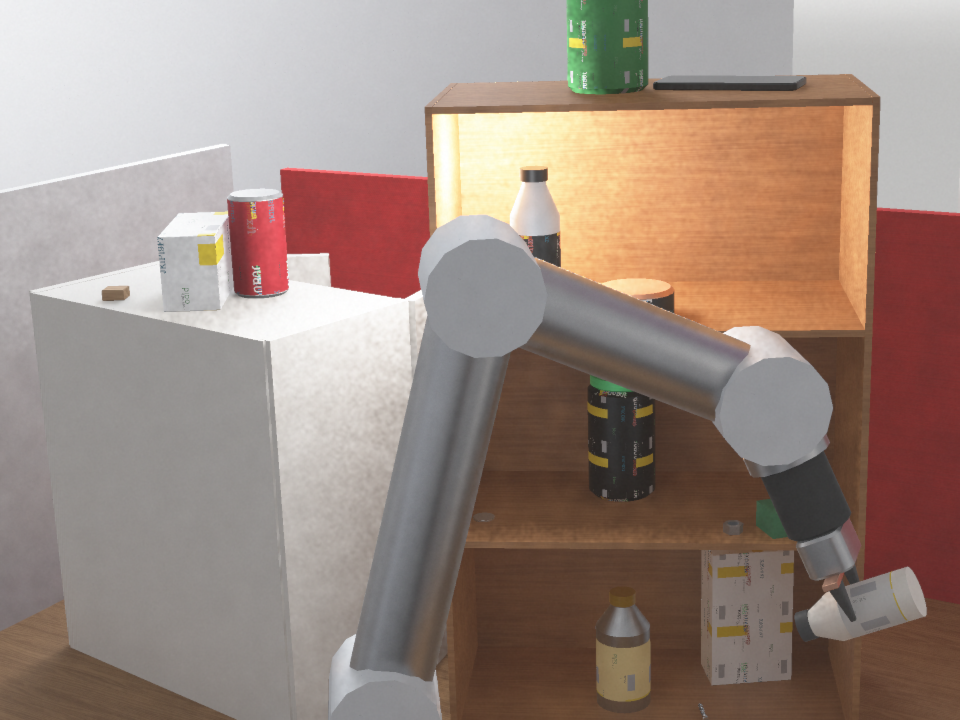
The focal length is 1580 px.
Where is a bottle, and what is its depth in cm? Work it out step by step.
Position in the image: (868, 608)
Opposite edges: (797, 627), (921, 590)
Size in the image = √((921 - 797)² + (627 - 590)²) = 129 px
Actual size ≈ 12.5 cm
Depth = focal length · actual size / size in the image = 1580 · 12.5 / 129 = 153.1 cm
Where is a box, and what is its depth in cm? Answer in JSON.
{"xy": [195, 262], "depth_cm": 181.5}
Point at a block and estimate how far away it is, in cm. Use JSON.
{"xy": [115, 293], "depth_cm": 189.2}
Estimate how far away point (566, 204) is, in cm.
186.1
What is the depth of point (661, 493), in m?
1.87
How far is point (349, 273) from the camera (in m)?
2.53
